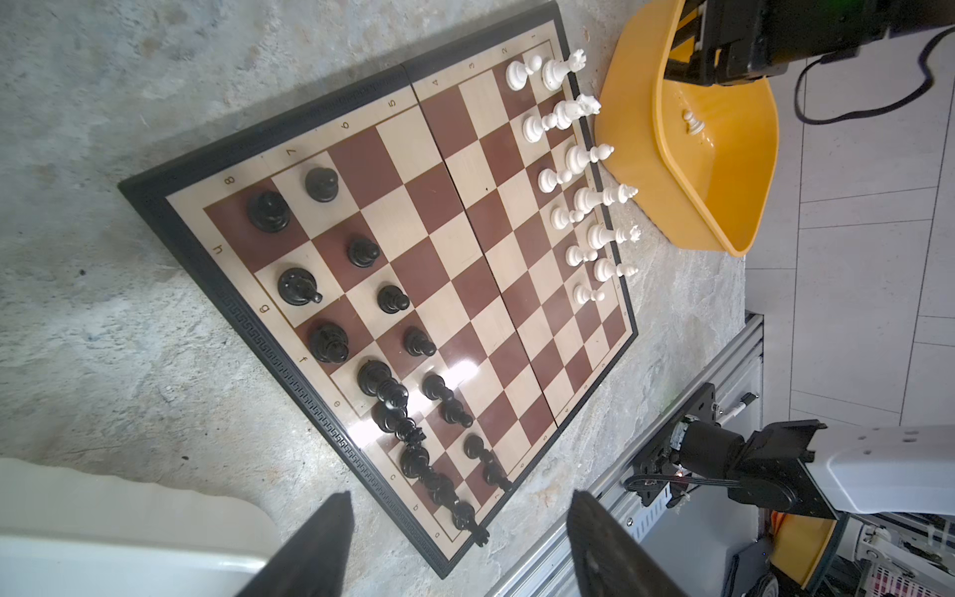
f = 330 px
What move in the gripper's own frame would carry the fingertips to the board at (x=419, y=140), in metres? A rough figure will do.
Left 0.02 metres, up 0.09 metres and forward 0.16 metres

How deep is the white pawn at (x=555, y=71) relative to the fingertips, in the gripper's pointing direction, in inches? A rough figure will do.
About 9 inches

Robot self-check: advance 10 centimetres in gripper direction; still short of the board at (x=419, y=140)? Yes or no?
Yes

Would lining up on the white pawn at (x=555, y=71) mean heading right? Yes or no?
Yes

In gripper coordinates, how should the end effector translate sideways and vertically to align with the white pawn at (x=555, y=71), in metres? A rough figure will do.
Right 0.07 metres and up 0.13 metres

